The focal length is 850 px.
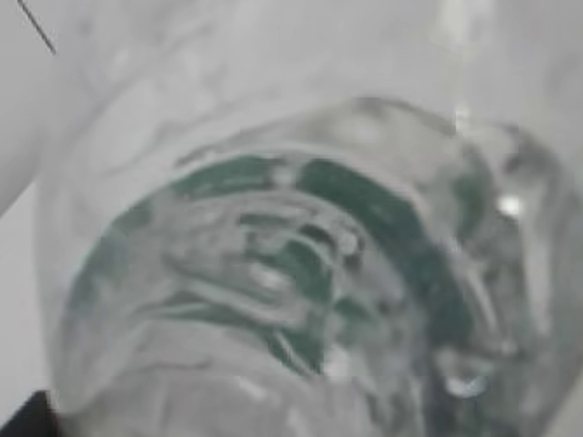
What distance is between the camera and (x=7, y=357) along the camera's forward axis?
35.4 cm

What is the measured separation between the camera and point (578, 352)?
26.3cm

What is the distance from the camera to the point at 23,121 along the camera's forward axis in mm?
454

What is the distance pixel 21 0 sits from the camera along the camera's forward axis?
444 mm

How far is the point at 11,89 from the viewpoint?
1.460 feet

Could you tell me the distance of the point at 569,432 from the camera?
235mm
